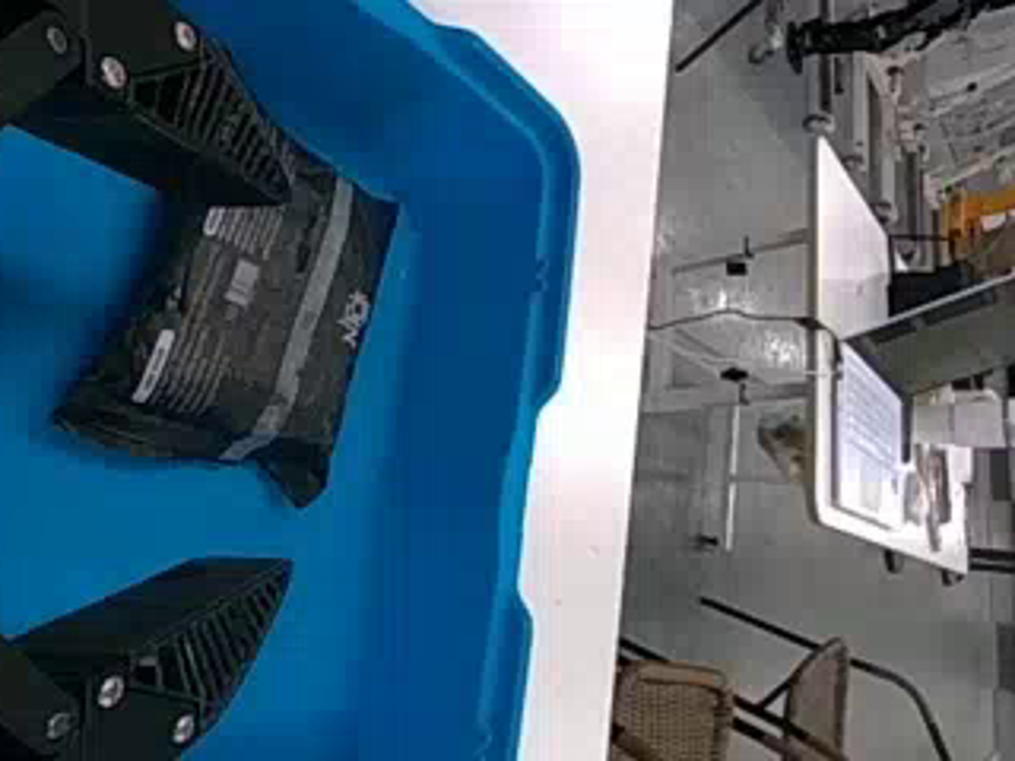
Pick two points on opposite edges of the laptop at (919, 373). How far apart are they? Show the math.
True size: about 33.9 cm
Edges: (836, 475), (997, 279)
Apparent size = sqrt((997 - 836)^2 + (475 - 279)^2) = 254 px
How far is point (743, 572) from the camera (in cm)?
237.0
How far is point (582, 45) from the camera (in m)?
0.451
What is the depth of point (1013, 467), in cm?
834.6
